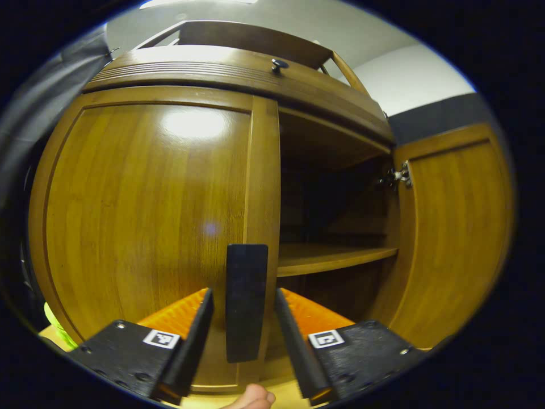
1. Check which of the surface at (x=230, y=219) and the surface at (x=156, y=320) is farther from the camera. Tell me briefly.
The surface at (x=230, y=219), by depth.
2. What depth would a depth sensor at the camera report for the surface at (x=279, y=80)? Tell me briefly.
Looks like 7 inches.
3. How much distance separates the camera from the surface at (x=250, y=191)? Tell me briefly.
It's about 6 inches away.
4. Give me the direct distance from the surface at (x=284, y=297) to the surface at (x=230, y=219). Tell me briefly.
~3 inches
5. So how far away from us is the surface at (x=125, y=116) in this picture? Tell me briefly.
Roughly 4 inches from the viewpoint.
